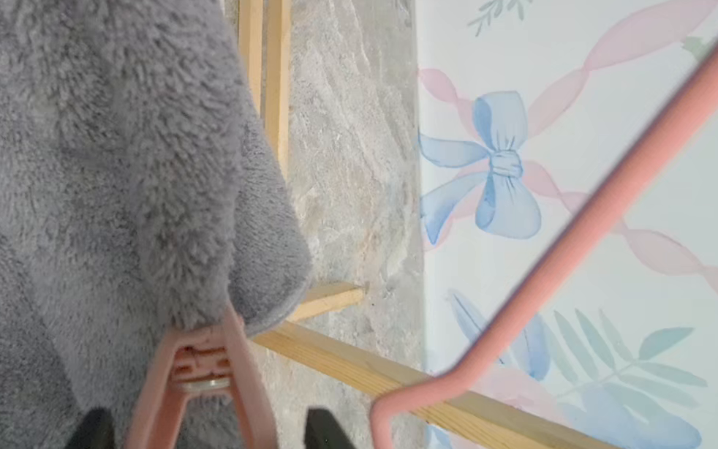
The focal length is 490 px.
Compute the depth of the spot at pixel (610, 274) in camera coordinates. ~21.8 in
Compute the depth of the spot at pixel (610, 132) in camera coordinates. ~20.8 in
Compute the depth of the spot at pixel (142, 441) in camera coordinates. ~3.4 in
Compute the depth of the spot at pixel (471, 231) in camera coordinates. ~24.1 in
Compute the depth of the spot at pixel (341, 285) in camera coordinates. ~19.0 in
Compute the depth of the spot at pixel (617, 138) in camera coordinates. ~20.7 in
